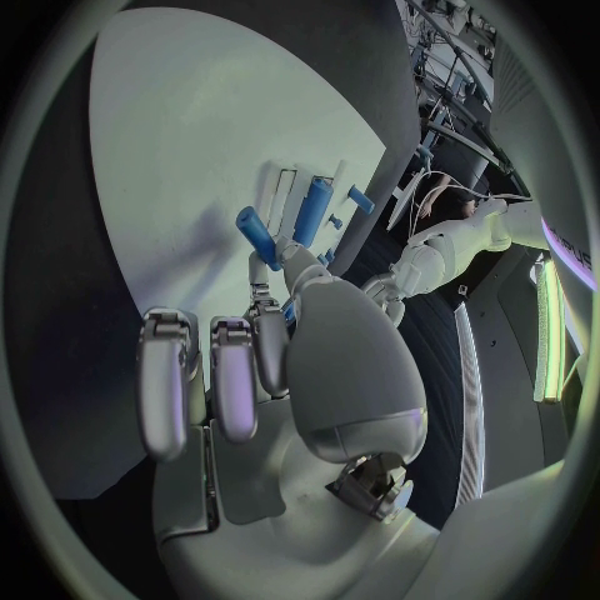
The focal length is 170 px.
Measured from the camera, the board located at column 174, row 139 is 5.9 cm away.
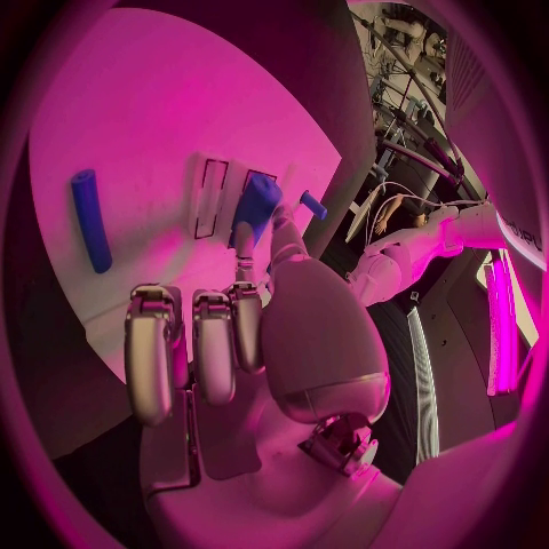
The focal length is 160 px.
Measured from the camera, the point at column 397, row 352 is 128.2 cm away.
